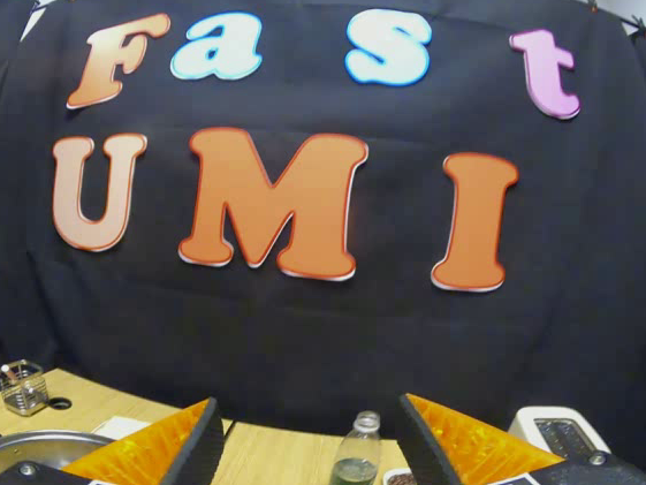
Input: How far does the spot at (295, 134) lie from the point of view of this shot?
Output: 0.640 m
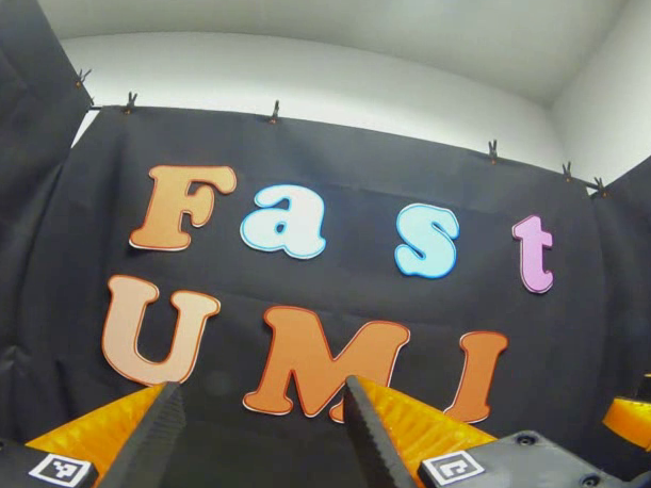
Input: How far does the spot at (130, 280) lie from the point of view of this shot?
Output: 0.807 m
